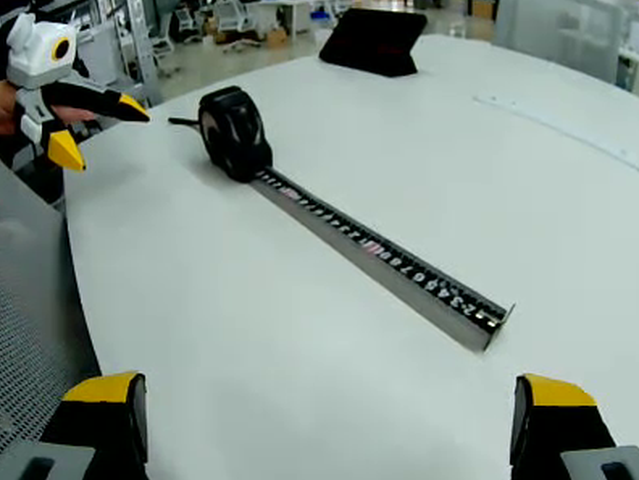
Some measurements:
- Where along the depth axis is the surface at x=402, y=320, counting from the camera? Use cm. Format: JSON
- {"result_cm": 19.7}
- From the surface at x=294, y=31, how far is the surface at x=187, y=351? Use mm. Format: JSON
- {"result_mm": 4878}
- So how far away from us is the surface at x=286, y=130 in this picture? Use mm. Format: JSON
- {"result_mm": 397}
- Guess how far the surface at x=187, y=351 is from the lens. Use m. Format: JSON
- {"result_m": 0.189}
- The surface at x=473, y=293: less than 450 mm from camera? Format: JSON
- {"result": true}
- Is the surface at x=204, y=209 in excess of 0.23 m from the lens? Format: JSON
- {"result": true}
